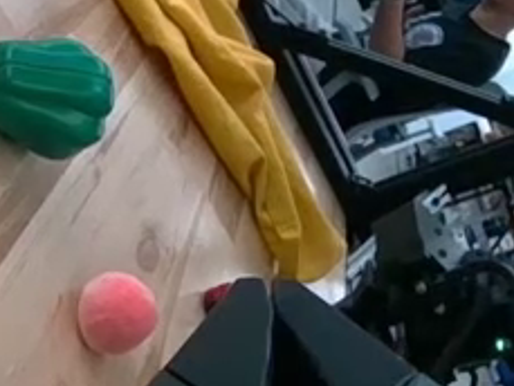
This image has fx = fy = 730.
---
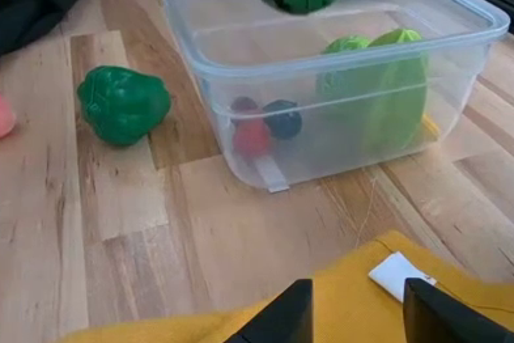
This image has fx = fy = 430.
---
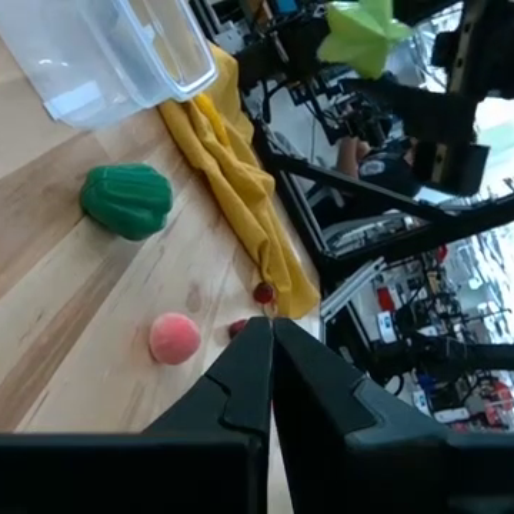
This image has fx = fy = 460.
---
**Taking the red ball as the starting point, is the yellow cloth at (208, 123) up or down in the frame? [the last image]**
up

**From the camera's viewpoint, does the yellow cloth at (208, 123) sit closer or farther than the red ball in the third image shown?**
farther

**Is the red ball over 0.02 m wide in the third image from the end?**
yes

